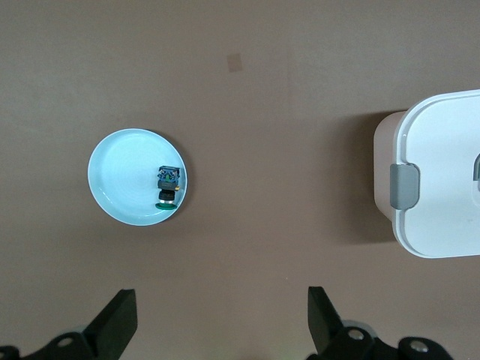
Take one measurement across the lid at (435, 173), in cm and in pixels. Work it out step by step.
Real size ≈ 22.7 cm
Edge pixels: (435, 96), (435, 257)
Size in the image = 257 − 96 = 161 px
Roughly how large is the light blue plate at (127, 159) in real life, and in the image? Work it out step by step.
Real size ≈ 18.4 cm
Edge pixels: (88, 177), (186, 177)
Size in the image = 186 − 88 = 98 px
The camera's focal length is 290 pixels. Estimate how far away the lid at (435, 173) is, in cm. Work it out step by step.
Depth = focal length × real size ÷ size in the image = 290 × 22.7 ÷ 161 = 40.9 cm
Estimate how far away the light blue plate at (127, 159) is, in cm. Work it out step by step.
Depth = focal length × real size ÷ size in the image = 290 × 18.4 ÷ 98 = 54.4 cm
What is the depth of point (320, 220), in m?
0.571
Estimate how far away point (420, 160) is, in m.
0.391
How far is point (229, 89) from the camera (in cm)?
51.9
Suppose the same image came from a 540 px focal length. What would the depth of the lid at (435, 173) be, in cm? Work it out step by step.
Depth = focal length × real size ÷ size in the image = 540 × 22.7 ÷ 161 = 76.1 cm
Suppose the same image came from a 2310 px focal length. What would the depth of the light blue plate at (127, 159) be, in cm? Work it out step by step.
Depth = focal length × real size ÷ size in the image = 2310 × 18.4 ÷ 98 = 433.7 cm
